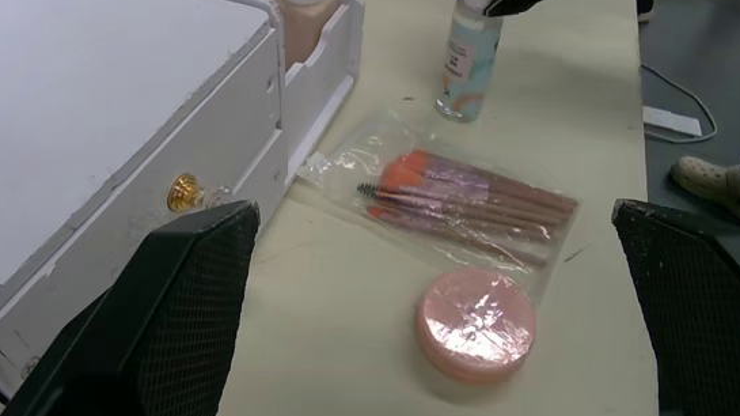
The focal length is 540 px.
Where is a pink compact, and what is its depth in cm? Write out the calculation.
Location: (477, 317)
Edges: (417, 325), (534, 325)
Apparent size = 534 - 417 = 117 px
Real size ≈ 5.3 cm
Distance from the camera = focal length · real size / apparent size = 540 · 5.3 / 117 = 24.5 cm
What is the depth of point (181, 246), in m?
0.073
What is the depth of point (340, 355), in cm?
23.4
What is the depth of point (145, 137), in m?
0.153
